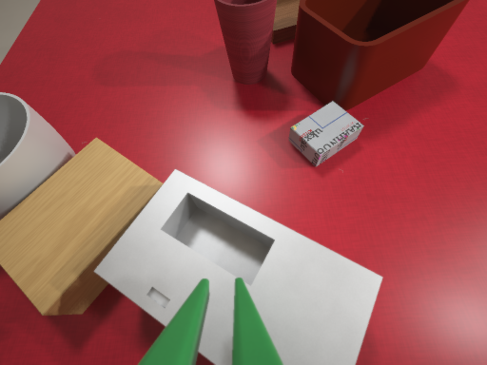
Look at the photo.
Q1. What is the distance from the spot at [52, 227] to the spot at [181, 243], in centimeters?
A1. About 13.1 cm.

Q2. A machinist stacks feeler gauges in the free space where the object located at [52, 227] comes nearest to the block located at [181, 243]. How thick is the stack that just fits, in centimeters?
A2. About 1.7 cm.

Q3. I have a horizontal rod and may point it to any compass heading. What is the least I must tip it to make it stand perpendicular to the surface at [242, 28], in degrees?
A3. About 6°.

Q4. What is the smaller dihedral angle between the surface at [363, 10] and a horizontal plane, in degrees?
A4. About 90°.

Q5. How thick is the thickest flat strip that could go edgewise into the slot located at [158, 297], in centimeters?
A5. About 0.6 cm.

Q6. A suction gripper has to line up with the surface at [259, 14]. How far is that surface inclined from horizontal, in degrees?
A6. About 84°.

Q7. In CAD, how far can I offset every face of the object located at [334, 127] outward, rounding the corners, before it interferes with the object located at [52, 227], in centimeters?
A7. About 15.0 cm.

